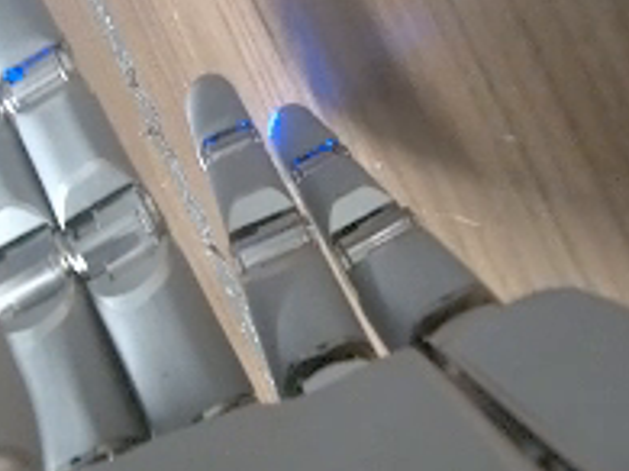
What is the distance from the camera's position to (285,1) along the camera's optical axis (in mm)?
196

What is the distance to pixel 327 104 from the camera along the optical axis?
20.1 centimetres

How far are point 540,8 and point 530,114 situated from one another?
20 mm

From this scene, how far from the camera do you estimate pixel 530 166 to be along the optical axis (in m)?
0.152

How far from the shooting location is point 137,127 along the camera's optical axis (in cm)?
34.7

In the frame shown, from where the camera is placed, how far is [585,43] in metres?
0.130

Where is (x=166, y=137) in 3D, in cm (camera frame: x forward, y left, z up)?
(32.1, 6.9, 4.1)

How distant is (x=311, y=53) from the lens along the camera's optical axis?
19.6cm

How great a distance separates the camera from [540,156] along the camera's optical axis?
15.0 cm

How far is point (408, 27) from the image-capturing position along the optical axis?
16.2cm

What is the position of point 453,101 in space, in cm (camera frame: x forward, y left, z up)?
(16.1, -2.8, 2.7)

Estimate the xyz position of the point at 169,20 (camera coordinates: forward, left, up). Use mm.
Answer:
(261, 55, 73)

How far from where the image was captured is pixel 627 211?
13.9 centimetres
